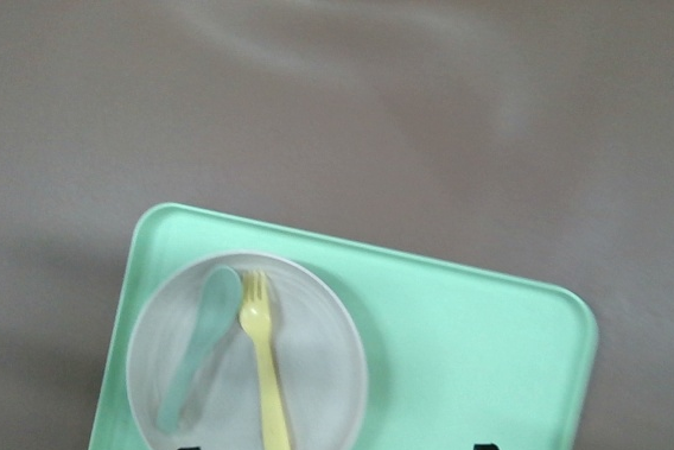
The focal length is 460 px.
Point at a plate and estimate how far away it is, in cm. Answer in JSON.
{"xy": [319, 368], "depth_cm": 36.7}
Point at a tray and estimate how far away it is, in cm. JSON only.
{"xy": [462, 356], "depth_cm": 35.1}
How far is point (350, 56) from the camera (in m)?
0.371
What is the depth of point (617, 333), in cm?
33.5
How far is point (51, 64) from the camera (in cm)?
41.7
